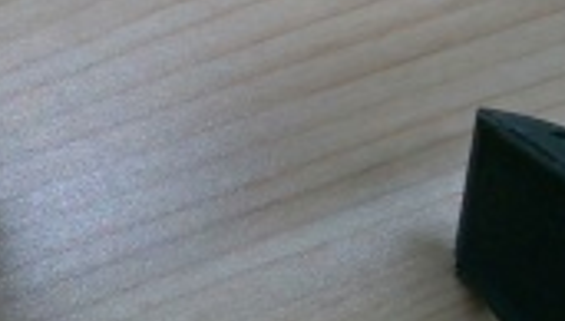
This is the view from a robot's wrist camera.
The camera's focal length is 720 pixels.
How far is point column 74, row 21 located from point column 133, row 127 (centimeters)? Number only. 2.3
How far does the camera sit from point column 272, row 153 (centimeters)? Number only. 11.5
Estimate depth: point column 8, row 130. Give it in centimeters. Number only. 10.8
